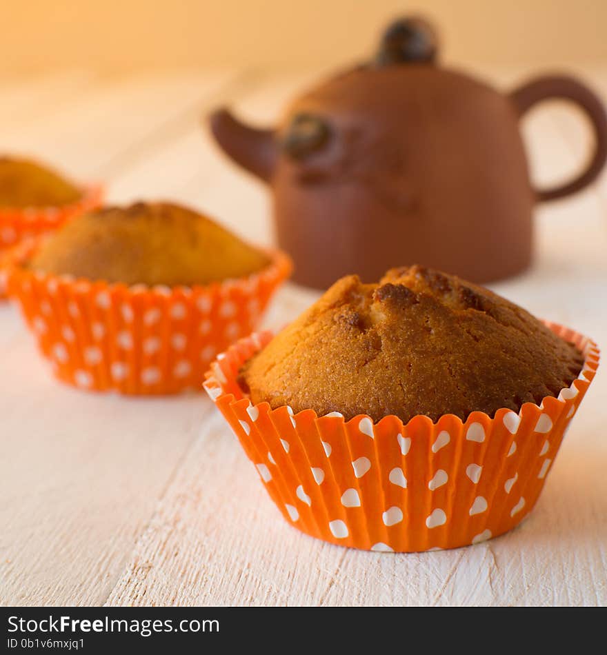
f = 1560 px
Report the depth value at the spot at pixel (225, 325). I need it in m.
~0.371 m
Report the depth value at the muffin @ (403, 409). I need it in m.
~0.275 m
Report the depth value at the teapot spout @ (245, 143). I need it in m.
~0.446 m
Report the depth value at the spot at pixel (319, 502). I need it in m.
~0.285 m
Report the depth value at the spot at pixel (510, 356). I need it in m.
~0.282 m
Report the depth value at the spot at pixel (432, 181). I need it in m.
~0.418 m
